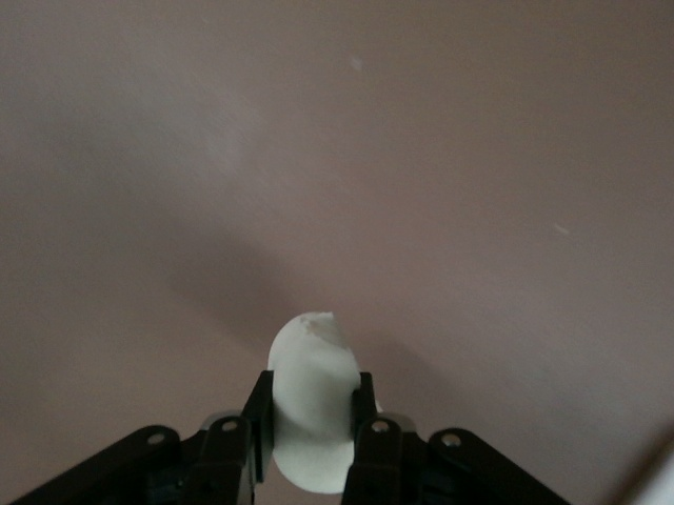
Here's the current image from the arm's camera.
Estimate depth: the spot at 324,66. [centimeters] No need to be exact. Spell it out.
twenty-four centimetres

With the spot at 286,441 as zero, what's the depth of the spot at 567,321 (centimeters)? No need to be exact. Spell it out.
eleven centimetres

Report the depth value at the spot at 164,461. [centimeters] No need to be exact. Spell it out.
eleven centimetres

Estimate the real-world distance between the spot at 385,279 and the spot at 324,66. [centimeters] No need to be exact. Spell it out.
thirteen centimetres

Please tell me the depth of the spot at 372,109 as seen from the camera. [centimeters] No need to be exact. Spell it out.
twenty-four centimetres

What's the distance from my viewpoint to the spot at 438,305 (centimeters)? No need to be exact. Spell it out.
twenty-five centimetres

